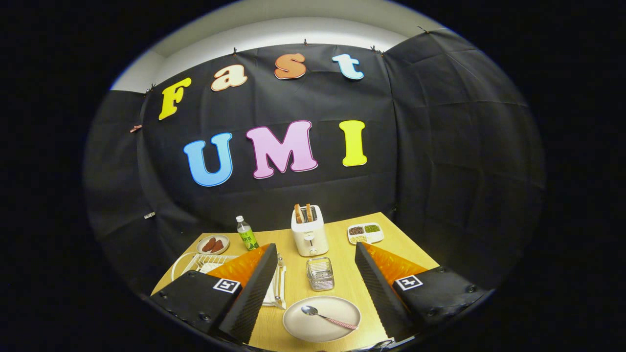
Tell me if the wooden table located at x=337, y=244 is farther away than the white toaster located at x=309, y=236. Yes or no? Yes.
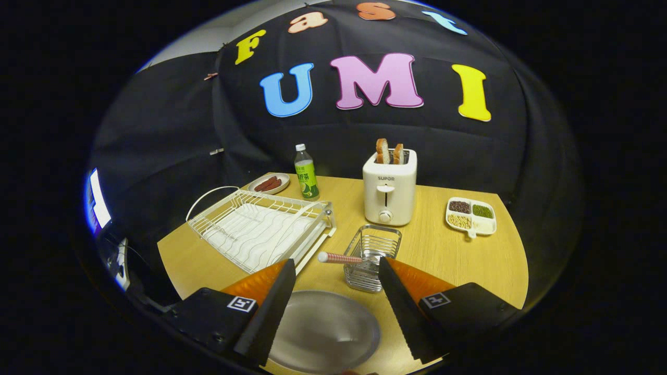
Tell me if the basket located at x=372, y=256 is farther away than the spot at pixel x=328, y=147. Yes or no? No.
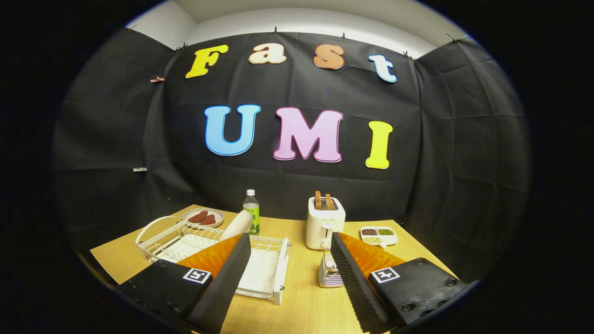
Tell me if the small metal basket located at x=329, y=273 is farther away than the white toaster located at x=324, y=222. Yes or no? No.
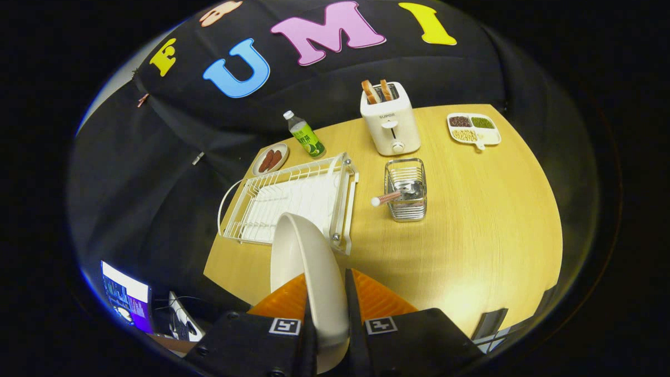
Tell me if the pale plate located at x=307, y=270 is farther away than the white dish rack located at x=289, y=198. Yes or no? No.
